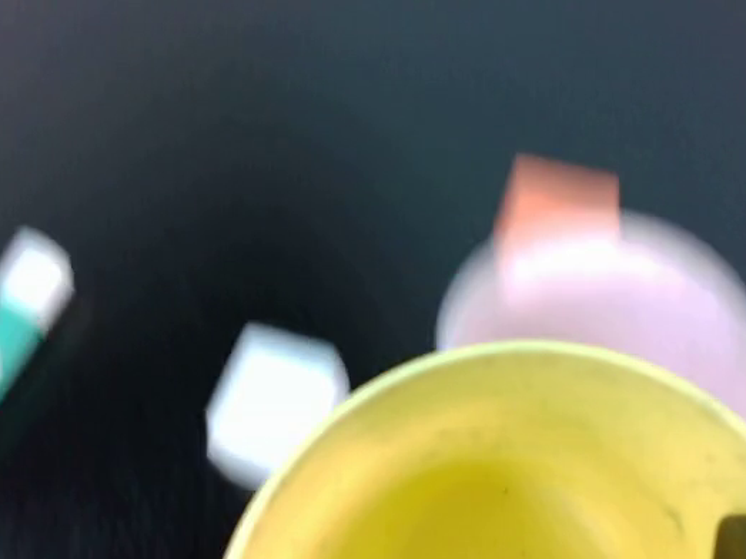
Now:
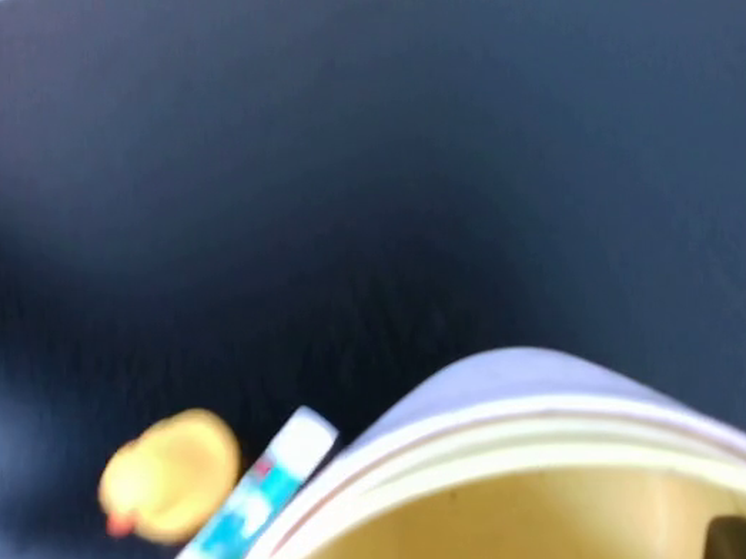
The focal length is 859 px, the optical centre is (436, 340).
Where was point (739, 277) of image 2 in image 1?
[466, 97]
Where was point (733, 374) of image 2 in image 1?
[476, 184]
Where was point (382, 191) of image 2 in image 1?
[79, 69]
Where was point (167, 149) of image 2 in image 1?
out of view
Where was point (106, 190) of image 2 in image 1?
out of view
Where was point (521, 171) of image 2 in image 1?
[228, 31]
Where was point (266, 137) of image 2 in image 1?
out of view
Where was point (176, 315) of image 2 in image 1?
out of view
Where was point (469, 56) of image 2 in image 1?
out of view
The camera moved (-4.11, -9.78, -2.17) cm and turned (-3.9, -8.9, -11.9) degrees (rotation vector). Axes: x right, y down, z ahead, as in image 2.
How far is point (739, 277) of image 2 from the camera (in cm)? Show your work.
In image 1: (466, 97)
Lens distortion: small
Corrected for the turn = (466, 97) rotated by (3.9, 8.9, 11.9) degrees = (661, 53)
Parallax in y = 53 - 277 = -224 px
Pixels from centre = 53 - 340 = -287 px
Depth = (focal length * move down - pixels from centre * move ahead) / parallax = (859 * (-9.78) - (-287) * (-2.17)) / (-224) = (-8401.02 - 622.79) / (-224) = -9023.81 / (-224) = 40.3 cm
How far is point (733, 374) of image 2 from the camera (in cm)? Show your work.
In image 1: (476, 184)
Lens distortion: small
Corrected for the turn = (476, 184) rotated by (3.9, 8.9, 11.9) degrees = (652, 145)
Parallax in y = 145 - 374 = -229 px
Pixels from centre = 145 - 340 = -195 px
Depth = (focal length * move down - pixels from centre * move ahead) / parallax = (859 * (-9.78) - (-195) * (-2.17)) / (-229) = (-8401.02 - 423.15) / (-229) = -8824.17 / (-229) = 38.5 cm
